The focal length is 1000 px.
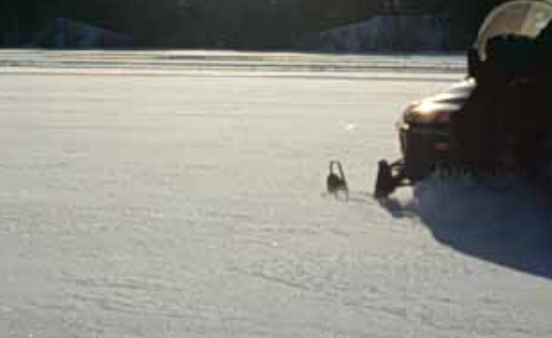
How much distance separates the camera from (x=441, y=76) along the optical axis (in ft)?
83.1

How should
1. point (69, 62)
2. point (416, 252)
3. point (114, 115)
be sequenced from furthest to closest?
point (69, 62) → point (114, 115) → point (416, 252)

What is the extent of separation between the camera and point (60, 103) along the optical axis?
16303mm

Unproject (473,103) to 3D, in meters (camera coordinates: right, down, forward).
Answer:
(1.23, -0.41, 6.13)

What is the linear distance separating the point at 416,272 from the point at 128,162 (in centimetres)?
469

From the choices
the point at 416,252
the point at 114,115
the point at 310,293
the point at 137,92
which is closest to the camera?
the point at 310,293

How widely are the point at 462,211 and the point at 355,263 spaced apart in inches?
55.8

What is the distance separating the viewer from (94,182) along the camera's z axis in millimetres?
7876

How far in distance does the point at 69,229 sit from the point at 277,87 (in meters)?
14.8

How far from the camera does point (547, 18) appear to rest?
6146 mm

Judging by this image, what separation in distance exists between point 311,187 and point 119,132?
478 cm

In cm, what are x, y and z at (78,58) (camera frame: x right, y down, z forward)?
(-798, -451, 4131)

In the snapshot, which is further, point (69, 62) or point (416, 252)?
point (69, 62)

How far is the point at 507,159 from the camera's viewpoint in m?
5.88

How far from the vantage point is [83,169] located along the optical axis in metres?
8.58

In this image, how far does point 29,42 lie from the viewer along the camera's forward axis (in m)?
80.5

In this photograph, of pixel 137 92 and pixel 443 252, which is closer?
pixel 443 252

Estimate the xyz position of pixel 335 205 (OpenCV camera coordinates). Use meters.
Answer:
(0.41, 0.25, 6.83)

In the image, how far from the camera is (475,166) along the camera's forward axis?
6.15m

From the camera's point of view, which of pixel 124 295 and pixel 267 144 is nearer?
pixel 124 295

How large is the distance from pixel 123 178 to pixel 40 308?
3.85 m

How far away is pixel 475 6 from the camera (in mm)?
71293

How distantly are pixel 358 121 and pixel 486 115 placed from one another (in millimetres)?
6894
